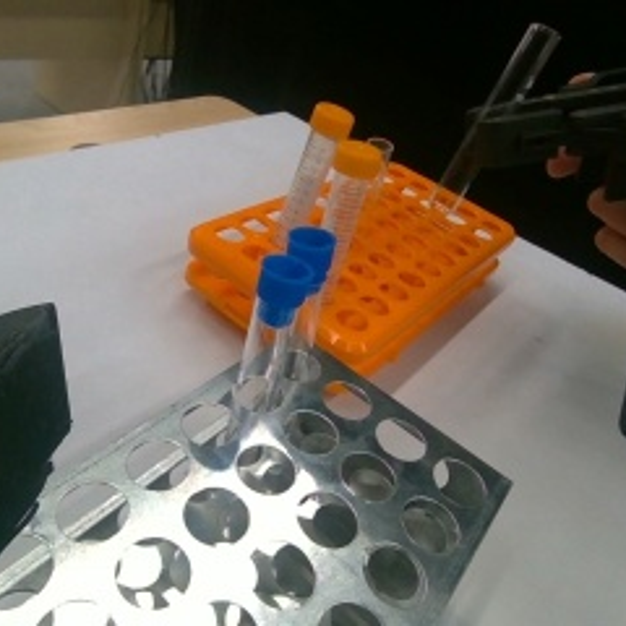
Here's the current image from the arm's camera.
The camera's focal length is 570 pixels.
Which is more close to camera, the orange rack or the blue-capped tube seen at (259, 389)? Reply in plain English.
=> Of the orange rack and the blue-capped tube seen at (259, 389), the camera is closer to the blue-capped tube.
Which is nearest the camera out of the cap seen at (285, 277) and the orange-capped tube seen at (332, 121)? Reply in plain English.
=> Of the cap seen at (285, 277) and the orange-capped tube seen at (332, 121), the shallower in depth is the cap.
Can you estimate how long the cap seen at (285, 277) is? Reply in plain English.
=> The longest visible dimension of the cap seen at (285, 277) is 2.3 centimeters.
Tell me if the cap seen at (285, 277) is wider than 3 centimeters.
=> No
